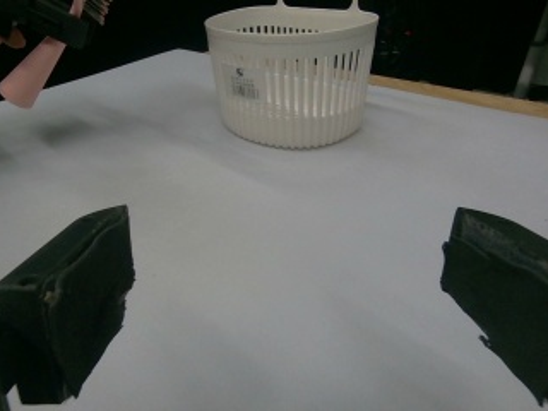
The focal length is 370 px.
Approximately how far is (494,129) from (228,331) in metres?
0.320

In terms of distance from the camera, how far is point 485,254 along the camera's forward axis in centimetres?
8.0

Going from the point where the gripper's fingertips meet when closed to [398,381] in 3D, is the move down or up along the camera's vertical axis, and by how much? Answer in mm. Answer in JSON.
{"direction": "down", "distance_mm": 71}

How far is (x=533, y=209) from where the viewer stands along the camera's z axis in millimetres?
264

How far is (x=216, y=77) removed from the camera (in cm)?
35.3

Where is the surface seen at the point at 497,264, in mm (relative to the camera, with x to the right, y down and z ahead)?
(44, 12, 77)

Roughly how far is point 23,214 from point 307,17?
0.315 m

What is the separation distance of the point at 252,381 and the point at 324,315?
0.051m

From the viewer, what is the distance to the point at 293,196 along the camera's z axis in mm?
287

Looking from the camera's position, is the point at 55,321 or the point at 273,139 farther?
the point at 273,139

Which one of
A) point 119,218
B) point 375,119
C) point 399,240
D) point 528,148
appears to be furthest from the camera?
point 375,119

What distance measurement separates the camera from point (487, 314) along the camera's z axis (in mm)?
81

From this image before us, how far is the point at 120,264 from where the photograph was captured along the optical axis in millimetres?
81

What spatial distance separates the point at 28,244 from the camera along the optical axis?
0.250m

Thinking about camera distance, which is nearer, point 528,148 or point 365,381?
point 365,381

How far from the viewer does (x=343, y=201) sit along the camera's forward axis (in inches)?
10.99

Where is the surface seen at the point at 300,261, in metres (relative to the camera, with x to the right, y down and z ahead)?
(0.016, 0.034, 0.230)

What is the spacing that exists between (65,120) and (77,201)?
19.1 cm

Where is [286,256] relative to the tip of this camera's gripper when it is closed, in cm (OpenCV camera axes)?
(0.6, 2.5, 12.2)

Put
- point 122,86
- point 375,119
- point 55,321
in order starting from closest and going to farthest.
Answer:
point 55,321
point 375,119
point 122,86

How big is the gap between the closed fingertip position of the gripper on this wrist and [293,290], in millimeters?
108

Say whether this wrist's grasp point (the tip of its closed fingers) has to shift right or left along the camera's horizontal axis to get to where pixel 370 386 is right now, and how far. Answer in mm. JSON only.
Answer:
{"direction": "right", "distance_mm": 41}

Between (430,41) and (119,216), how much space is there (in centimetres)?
208.3

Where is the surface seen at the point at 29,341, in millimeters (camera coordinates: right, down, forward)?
(-41, 23, 60)

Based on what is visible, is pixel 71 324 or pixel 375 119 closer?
pixel 71 324

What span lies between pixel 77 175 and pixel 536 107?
0.503 metres

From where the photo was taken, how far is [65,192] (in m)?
0.302
